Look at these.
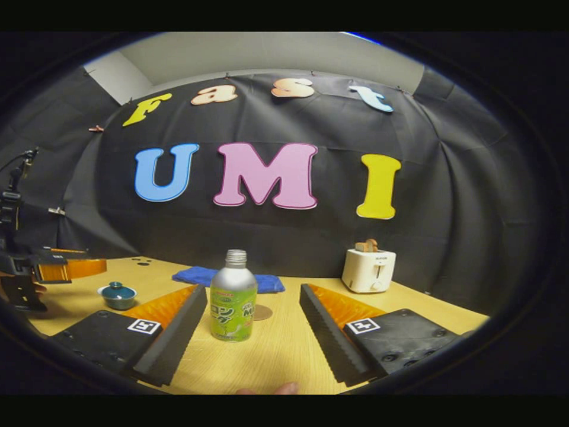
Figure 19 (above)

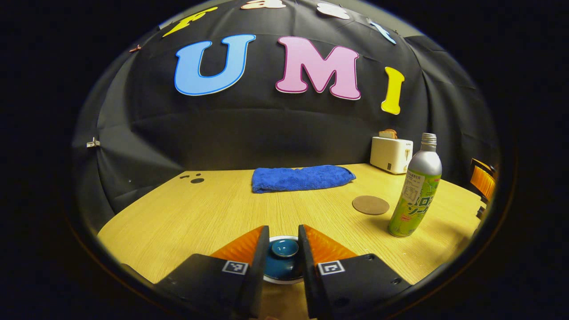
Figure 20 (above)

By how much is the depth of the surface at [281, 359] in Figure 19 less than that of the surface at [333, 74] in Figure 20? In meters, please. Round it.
0.22
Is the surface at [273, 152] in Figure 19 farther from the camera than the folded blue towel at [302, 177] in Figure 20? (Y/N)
Y
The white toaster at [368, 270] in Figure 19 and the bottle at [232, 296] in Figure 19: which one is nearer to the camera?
bottle
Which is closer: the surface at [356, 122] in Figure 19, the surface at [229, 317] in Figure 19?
surface at [229, 317] in Figure 19
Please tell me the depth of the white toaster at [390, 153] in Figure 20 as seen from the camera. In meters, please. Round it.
0.46
